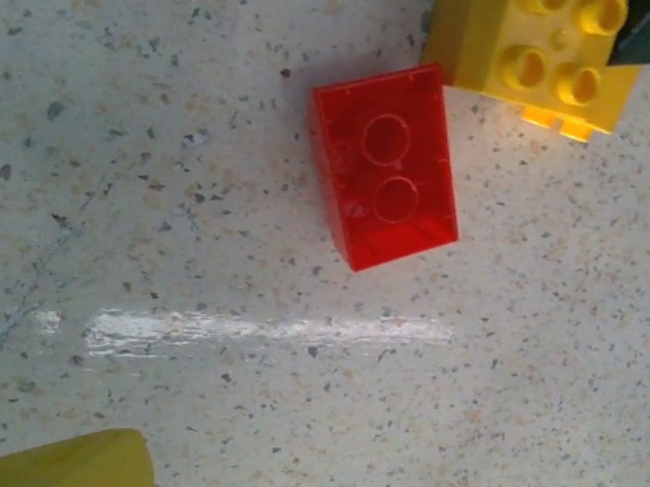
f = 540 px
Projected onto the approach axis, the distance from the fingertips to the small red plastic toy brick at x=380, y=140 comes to 63mm.
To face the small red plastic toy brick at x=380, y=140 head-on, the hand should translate 9mm left and 41mm up.
